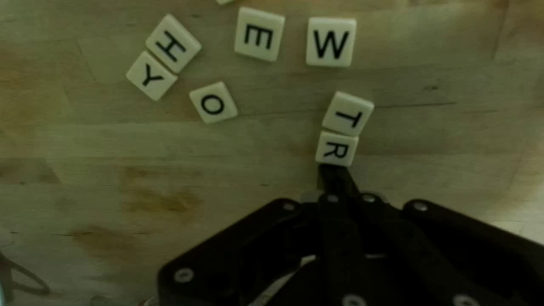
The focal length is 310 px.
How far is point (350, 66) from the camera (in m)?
0.136
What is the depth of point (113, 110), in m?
0.169
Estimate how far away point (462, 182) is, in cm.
16.4
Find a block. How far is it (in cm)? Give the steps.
Pixel: (259, 28)
Endpoints: (236, 29), (280, 39)
Size in pixels = √((280 - 236)² + (39 - 29)²) = 45 px
True size ≈ 1.9 cm
Distance = focal length · true size / size in pixels = 310 · 1.9 / 45 = 13.1 cm
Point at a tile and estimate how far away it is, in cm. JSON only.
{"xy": [151, 77], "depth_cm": 14.9}
